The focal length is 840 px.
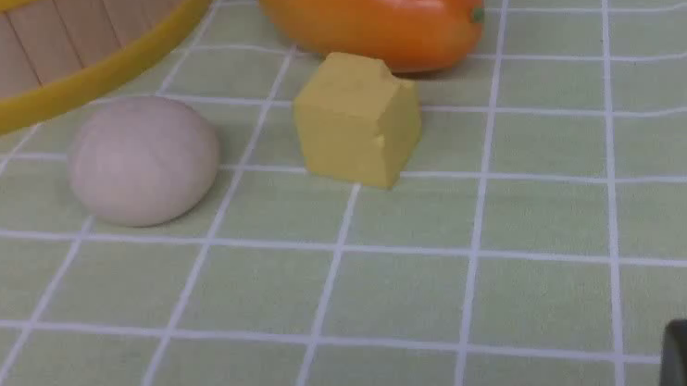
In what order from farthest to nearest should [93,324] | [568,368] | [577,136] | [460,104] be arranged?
[460,104] > [577,136] > [93,324] > [568,368]

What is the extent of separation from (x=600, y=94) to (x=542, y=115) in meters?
0.028

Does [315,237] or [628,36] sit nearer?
[315,237]

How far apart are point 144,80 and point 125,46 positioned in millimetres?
17

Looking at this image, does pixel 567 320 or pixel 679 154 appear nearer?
pixel 567 320

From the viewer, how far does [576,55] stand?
364 millimetres

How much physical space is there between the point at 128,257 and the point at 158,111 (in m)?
0.054

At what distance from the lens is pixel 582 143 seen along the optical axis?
32.2 cm

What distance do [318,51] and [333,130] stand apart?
0.074 metres

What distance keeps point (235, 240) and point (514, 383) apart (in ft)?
0.384

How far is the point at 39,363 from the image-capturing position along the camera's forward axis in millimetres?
288

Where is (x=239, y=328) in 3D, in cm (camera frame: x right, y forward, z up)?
(-3.4, 28.5, -4.4)

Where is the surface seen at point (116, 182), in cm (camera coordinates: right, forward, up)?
(-7.9, 30.8, 0.4)

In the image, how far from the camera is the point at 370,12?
0.340 metres

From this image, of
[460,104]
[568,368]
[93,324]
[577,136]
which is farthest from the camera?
[460,104]

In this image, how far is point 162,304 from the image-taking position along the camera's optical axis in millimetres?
298

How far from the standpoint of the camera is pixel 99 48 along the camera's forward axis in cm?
38.2

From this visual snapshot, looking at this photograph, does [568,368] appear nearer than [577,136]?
Yes

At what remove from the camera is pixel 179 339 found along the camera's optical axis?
11.24 inches

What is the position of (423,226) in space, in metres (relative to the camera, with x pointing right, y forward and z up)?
(0.029, 0.304, -0.012)

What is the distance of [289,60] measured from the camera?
1.281ft

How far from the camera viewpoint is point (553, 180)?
0.310 m

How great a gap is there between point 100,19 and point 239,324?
0.163m
